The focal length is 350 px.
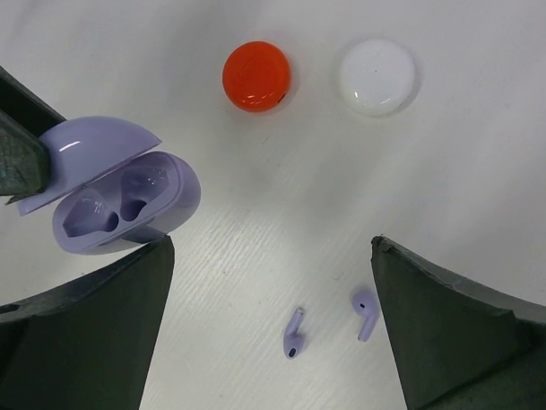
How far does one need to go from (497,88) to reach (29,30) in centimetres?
38.0

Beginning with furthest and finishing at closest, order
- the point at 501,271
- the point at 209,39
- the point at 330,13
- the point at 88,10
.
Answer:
the point at 88,10, the point at 209,39, the point at 330,13, the point at 501,271

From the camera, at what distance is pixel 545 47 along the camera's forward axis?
0.704 feet

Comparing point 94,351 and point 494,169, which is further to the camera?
point 494,169

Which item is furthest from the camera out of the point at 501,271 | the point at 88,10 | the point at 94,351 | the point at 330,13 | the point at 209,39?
the point at 88,10

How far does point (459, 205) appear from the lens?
223 millimetres

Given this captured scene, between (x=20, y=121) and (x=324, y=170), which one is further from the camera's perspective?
(x=324, y=170)

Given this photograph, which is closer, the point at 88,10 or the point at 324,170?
the point at 324,170

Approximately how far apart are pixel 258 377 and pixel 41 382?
207mm

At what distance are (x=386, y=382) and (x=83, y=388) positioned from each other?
206 millimetres

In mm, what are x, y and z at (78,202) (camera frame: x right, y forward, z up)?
(-64, 114, 1)

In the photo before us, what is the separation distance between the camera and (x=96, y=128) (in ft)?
0.32

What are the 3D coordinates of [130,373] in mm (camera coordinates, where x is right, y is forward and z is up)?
(-43, 105, -51)

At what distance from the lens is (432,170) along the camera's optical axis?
0.23m

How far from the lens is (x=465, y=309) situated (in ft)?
0.25

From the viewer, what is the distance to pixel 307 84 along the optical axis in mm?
250

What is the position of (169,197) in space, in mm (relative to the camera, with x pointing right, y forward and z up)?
(-33, 110, 2)

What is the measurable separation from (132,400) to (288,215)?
6.35 inches

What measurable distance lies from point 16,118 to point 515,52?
0.27 meters

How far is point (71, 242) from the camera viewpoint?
0.11 metres

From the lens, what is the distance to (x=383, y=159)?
0.773 feet

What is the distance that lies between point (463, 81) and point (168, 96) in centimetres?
21.3

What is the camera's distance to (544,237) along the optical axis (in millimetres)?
211
